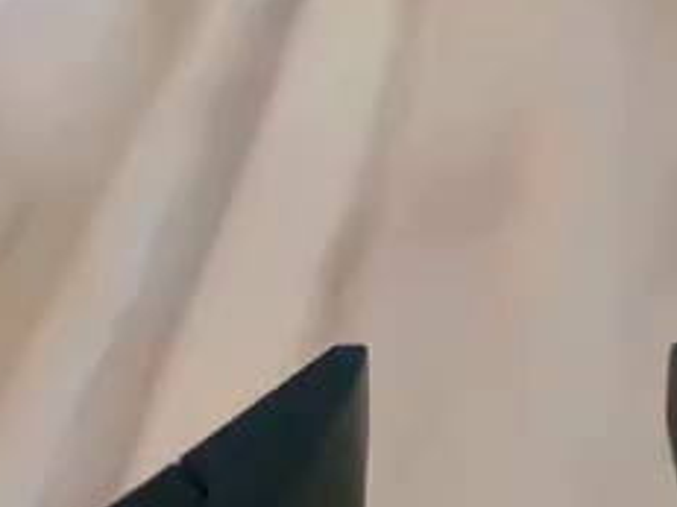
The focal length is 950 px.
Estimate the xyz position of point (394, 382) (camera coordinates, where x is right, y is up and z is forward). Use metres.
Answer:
(0.016, -0.036, 0.271)

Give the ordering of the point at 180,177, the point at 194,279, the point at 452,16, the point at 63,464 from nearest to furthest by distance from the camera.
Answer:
the point at 63,464 < the point at 194,279 < the point at 180,177 < the point at 452,16

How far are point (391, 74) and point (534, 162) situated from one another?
0.241 ft

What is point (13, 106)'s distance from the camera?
1.255 ft

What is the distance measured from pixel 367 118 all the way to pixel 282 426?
0.274 metres

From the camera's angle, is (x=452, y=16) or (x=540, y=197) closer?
(x=540, y=197)

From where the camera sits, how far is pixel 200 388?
280 millimetres

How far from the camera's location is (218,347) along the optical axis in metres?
0.288

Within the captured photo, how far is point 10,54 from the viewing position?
0.406 metres

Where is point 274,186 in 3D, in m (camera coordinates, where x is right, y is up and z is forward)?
(-0.021, 0.024, 0.332)

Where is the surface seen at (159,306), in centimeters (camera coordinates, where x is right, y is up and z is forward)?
(-5.5, -1.6, 30.3)

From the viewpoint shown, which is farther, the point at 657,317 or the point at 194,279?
the point at 194,279

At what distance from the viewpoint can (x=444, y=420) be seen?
0.856 ft

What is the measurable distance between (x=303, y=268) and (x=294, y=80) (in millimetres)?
96

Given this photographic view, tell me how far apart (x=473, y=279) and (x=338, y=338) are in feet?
0.148

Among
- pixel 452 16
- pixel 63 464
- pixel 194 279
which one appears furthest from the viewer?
pixel 452 16

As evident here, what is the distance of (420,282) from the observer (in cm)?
29.3

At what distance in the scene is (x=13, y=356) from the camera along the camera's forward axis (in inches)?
11.74

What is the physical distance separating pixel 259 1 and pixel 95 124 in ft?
0.305

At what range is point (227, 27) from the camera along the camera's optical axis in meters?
0.399

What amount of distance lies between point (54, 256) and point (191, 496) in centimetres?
26.7

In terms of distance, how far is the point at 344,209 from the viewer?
0.319m
